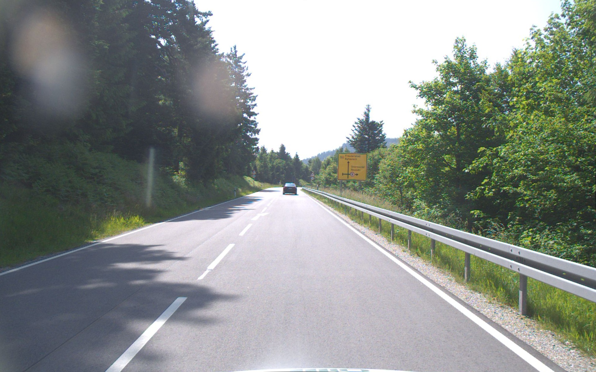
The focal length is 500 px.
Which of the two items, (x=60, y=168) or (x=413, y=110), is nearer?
(x=60, y=168)

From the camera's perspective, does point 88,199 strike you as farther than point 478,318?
Yes

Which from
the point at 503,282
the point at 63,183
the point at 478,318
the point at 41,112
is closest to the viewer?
the point at 478,318

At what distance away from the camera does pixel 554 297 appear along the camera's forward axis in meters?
6.04

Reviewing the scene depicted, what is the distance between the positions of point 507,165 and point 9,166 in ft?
58.4

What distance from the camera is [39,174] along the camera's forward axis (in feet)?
57.2

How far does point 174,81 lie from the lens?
40.8 metres

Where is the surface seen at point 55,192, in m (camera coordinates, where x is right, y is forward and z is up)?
(-9.24, 18.71, -0.32)

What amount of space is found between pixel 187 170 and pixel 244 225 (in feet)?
97.3

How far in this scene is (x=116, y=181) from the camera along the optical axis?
23012 mm

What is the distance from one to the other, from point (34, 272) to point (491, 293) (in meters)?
7.54

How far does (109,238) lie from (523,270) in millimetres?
11225

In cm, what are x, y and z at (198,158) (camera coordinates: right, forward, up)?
(-928, 4443, 209)

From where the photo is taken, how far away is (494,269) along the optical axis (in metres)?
7.65

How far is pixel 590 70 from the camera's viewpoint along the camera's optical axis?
16070 mm

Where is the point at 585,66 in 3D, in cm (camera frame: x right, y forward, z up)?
(1018, 1805, 401)

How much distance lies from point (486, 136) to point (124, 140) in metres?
24.9

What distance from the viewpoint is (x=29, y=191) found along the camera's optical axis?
16065 millimetres

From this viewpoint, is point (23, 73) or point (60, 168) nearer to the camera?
point (23, 73)

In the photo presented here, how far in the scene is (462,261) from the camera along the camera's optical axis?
8952mm

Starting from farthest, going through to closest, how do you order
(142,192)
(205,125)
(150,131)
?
(205,125)
(150,131)
(142,192)

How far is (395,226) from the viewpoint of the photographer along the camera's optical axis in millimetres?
14260

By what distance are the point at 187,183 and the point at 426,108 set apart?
72.3 feet
